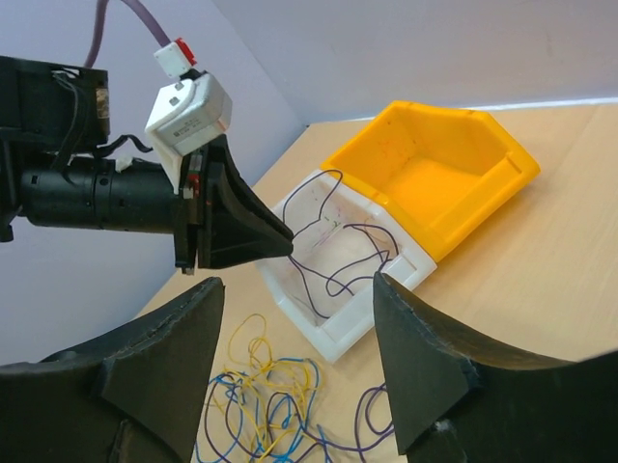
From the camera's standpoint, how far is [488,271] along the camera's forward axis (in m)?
0.31

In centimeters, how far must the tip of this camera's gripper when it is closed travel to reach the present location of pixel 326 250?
30.5

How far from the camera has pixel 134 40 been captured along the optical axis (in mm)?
628

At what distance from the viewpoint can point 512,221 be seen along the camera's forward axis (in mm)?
331

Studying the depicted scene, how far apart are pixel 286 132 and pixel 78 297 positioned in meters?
0.50

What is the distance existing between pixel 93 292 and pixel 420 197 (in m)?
0.57

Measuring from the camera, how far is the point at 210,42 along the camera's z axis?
69.4cm

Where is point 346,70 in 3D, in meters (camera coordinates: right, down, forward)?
(0.055, -0.255, 0.592)

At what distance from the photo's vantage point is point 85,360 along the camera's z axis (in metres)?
0.07

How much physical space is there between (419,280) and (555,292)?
0.10m

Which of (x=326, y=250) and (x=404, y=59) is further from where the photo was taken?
(x=404, y=59)

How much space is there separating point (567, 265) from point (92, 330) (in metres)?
0.71

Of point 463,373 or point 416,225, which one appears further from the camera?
point 416,225

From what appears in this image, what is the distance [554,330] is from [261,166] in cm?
63.4

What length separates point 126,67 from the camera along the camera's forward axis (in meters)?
0.63

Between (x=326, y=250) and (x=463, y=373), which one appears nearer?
(x=463, y=373)

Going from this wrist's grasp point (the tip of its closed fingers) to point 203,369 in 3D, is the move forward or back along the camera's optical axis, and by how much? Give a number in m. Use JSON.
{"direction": "back", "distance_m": 0.031}

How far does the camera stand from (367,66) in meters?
0.55

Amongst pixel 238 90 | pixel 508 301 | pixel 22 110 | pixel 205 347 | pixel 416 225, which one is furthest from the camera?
pixel 238 90

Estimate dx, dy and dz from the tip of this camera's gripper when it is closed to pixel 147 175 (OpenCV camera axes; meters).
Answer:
(-0.108, -0.060, 0.113)

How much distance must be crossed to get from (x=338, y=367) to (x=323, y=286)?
0.10m

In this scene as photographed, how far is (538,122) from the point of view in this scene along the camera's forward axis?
0.39 metres

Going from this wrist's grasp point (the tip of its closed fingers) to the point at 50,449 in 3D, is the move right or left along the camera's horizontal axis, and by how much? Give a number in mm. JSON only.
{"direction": "left", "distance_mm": 33}

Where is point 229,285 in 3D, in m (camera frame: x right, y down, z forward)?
(-0.116, 0.072, 0.542)

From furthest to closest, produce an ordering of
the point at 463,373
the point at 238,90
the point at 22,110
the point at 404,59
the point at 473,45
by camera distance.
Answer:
the point at 238,90, the point at 404,59, the point at 473,45, the point at 22,110, the point at 463,373

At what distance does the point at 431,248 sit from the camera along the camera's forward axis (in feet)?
1.03

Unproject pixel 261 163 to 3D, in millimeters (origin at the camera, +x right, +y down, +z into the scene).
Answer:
(-103, -146, 789)
